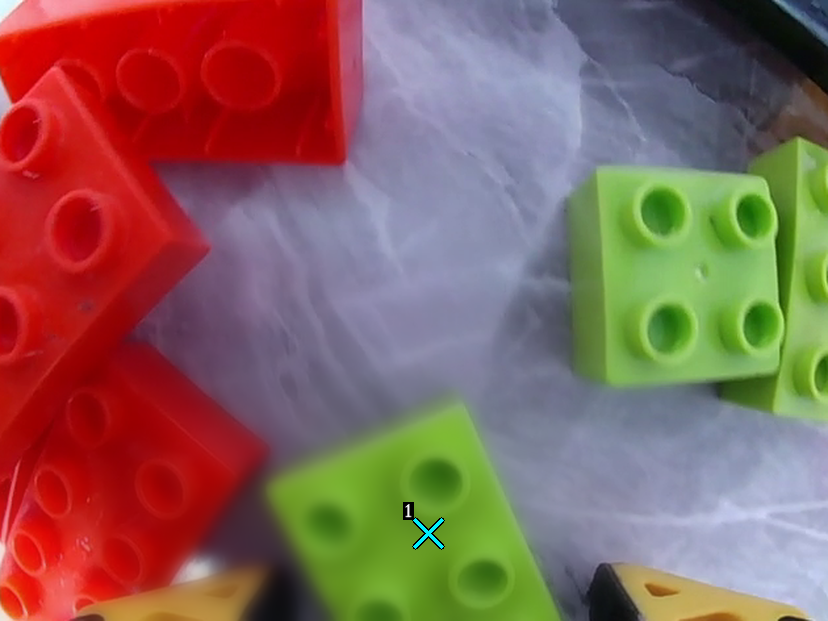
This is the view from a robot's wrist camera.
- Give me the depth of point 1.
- Roughly 7.2 cm
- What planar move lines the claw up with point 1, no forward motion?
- Left by 0.3 cm / up by 2.5 cm
